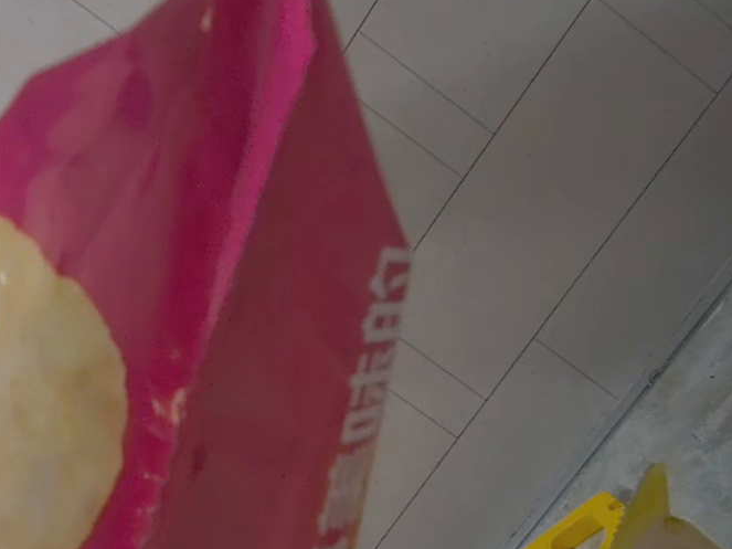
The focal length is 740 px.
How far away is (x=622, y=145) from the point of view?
2.162 feet

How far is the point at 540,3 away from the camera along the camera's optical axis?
0.626 m

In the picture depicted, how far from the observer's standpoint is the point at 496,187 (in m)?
0.640

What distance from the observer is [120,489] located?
77 mm

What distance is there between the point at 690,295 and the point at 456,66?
0.251 metres

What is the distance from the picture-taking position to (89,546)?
7.6 cm

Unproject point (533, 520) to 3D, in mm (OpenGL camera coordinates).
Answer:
(126, -189, -665)

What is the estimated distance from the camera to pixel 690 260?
0.685 metres

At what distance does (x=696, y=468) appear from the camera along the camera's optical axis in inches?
22.09

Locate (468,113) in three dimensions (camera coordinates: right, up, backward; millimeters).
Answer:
(67, 110, -626)

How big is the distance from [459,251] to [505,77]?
12.3 cm

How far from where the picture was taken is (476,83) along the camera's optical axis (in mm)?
623

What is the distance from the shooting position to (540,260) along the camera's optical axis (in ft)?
2.160

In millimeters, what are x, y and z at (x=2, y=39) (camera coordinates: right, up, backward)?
(-271, 168, -522)
